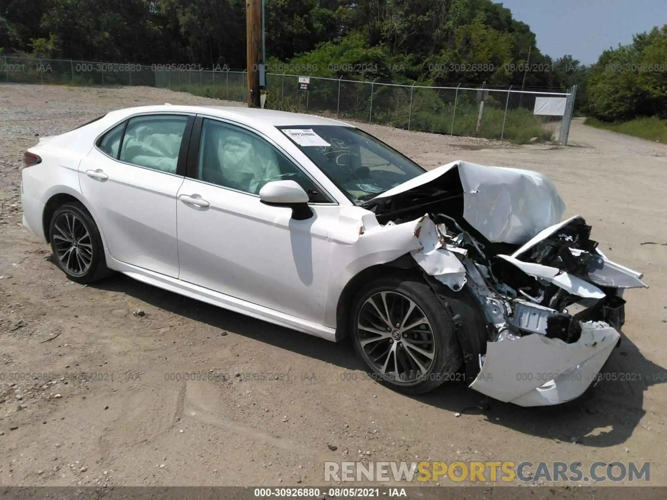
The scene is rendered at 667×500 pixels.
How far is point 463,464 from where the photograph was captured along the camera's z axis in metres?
2.95

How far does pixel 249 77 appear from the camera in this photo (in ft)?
30.6

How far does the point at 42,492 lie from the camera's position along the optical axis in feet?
8.62

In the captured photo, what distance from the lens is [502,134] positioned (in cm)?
2323

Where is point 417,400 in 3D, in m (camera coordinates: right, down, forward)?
(0.55, 0.98, 3.50)

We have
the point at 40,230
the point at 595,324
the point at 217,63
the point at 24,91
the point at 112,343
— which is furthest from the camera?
the point at 217,63

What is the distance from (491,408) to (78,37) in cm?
5359

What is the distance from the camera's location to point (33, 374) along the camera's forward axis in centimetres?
363

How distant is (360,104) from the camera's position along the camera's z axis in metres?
27.3

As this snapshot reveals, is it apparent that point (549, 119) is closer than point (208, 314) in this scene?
No

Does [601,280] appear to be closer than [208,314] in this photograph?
Yes

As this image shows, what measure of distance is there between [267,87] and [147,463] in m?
28.2

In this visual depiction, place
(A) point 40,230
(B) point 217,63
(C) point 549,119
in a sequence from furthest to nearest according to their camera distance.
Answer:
(B) point 217,63 → (C) point 549,119 → (A) point 40,230

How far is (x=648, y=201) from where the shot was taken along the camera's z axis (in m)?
9.78

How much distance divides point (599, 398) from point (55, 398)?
3.54m

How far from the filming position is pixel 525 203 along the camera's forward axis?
12.6ft

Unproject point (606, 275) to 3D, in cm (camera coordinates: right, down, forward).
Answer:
(184, 18, 362)

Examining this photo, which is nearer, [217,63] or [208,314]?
[208,314]

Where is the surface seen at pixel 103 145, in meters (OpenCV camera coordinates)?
(-2.07, -0.94, 4.81)

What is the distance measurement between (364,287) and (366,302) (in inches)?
3.9

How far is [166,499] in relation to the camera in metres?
2.62

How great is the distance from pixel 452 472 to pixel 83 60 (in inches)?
1986

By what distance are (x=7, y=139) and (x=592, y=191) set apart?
1275cm
